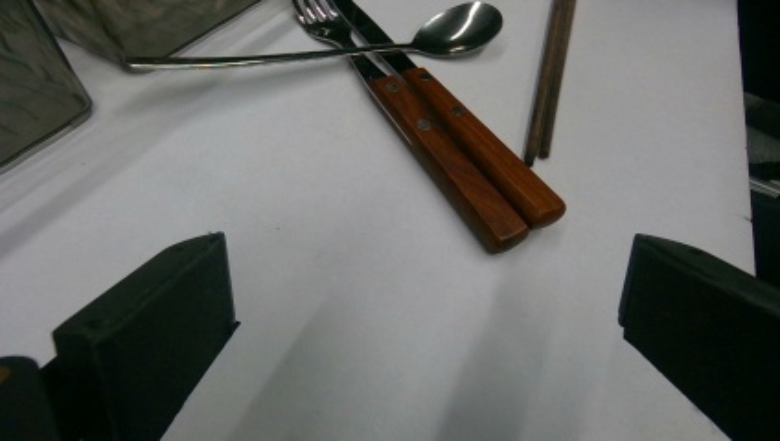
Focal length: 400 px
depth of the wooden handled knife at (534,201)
14.2cm
